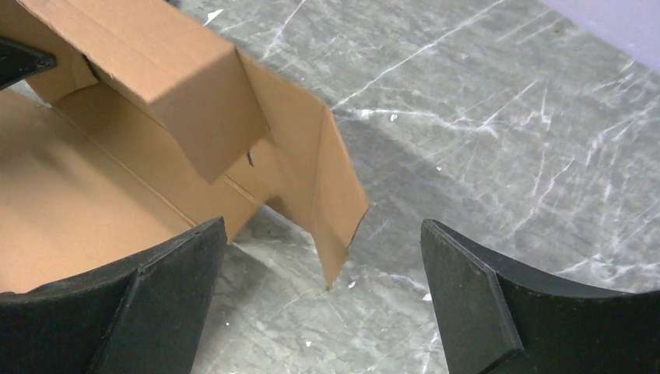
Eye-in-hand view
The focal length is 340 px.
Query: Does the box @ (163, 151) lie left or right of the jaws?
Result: Left.
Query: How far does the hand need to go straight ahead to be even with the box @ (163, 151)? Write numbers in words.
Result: One hundred eighty millimetres.
